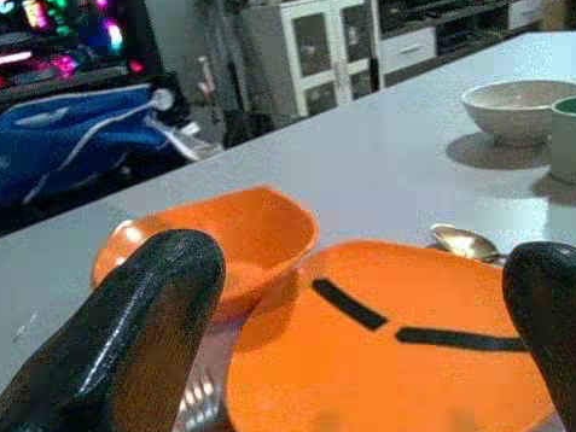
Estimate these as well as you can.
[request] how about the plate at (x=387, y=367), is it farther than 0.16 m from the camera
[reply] Yes.
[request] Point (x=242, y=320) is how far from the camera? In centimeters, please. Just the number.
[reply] 38.2
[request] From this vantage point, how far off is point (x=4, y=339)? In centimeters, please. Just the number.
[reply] 44.4
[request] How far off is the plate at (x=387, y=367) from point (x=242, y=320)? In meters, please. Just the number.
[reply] 0.122
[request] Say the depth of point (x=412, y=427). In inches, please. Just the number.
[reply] 10.5
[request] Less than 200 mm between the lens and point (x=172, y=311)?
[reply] Yes.
